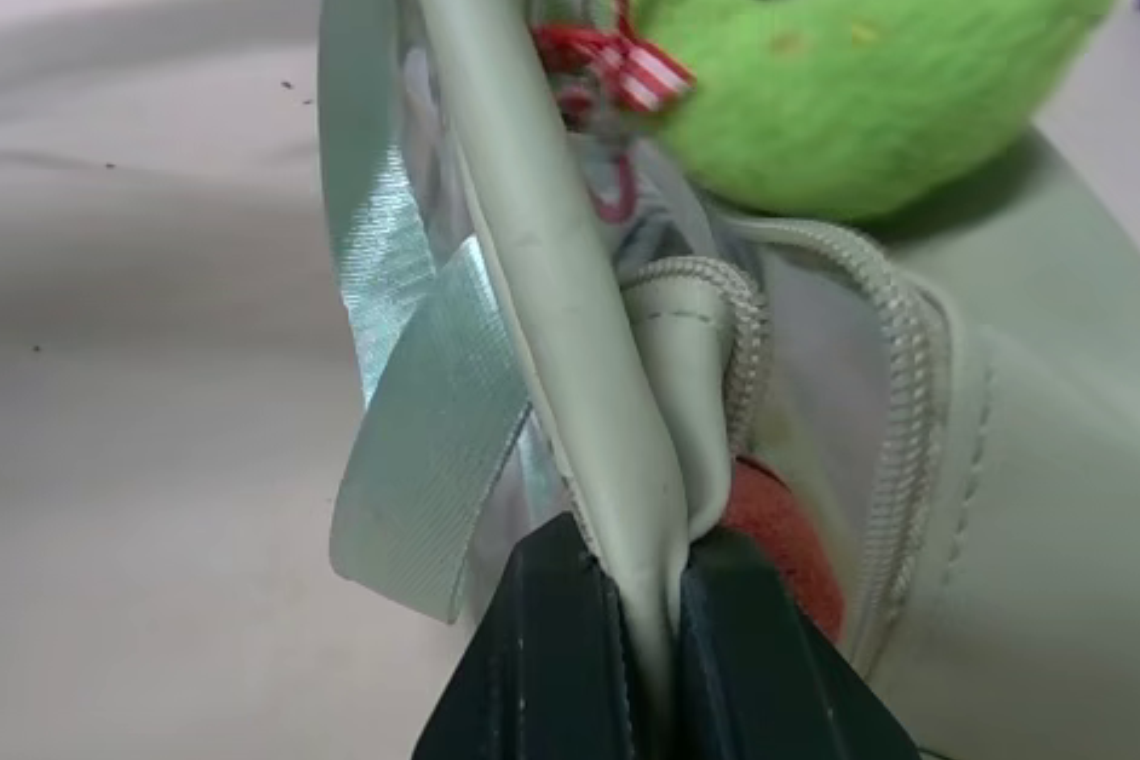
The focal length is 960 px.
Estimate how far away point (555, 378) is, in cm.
8.4
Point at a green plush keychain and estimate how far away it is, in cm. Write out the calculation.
Position in the image: (850, 95)
Edges: (647, 39), (1085, 39)
Apparent size = 1085 - 647 = 438 px
Real size ≈ 4.9 cm
Depth = focal length * real size / apparent size = 960 * 4.9 / 438 = 10.7 cm
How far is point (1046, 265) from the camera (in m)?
0.099
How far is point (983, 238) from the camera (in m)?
0.100
